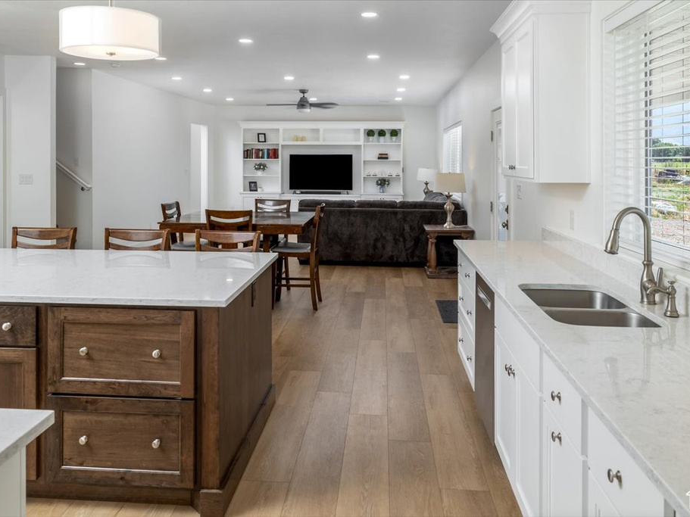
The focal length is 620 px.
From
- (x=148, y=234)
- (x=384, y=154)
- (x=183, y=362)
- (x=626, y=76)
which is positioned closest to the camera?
(x=183, y=362)

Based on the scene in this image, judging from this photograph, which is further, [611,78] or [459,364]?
[459,364]

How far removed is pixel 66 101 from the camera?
835cm

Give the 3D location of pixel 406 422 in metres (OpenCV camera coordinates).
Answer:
(0.31, 0.84, 3.18)

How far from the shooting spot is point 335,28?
19.0 feet

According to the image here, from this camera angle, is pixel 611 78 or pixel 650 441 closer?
pixel 650 441

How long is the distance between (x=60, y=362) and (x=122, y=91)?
7644mm

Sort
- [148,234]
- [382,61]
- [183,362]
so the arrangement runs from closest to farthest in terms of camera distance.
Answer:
[183,362], [148,234], [382,61]

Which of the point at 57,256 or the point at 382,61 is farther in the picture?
the point at 382,61

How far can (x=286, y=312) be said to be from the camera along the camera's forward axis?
5611 mm

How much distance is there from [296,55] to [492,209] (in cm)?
286

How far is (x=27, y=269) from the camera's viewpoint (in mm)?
2699

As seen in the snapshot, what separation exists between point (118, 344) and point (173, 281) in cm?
37

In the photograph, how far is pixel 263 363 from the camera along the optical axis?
309 cm

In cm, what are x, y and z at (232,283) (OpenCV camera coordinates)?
(-44, 10, 243)

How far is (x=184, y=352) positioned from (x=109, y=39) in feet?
4.55

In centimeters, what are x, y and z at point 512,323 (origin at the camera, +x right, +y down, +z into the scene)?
(61, 24, 227)

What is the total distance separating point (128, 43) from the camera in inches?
103

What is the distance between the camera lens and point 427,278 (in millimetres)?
7410

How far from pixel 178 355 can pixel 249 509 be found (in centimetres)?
66

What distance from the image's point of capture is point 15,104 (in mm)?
7523

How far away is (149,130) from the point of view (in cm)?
993

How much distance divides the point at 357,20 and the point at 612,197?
3295 mm
